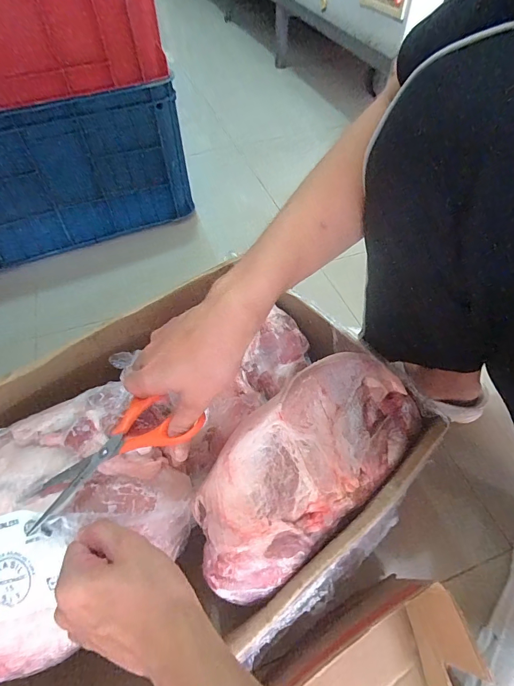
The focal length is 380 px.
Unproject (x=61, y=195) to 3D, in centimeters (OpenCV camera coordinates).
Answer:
(-41.4, -31.3, 79.7)

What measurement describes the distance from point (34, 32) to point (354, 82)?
3.676 feet

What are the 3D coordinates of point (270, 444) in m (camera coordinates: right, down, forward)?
(0.013, 0.099, 0.365)

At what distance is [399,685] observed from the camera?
412mm

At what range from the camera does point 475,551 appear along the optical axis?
505 mm

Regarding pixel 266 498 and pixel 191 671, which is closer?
pixel 191 671

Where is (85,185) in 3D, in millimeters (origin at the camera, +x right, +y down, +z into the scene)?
(-367, -336, 806)

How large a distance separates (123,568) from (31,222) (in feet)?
2.557

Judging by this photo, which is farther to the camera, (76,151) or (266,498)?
(76,151)

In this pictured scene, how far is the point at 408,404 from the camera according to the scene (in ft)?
1.428

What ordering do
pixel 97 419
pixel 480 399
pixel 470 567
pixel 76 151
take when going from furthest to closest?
pixel 76 151
pixel 480 399
pixel 470 567
pixel 97 419

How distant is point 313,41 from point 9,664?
6.023ft

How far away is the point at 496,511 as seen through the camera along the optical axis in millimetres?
533

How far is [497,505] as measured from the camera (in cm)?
53.7

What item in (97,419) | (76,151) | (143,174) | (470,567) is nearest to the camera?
(97,419)

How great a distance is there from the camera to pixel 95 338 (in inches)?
20.60

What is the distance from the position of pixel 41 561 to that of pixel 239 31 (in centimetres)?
219.1

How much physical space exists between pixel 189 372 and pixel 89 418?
0.465ft

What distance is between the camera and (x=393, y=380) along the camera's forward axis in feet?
1.433

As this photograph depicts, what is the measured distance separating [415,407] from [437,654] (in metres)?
0.266

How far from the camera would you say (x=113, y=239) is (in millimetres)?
901

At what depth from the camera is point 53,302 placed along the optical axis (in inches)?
31.07

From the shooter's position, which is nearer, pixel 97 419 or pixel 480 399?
pixel 97 419
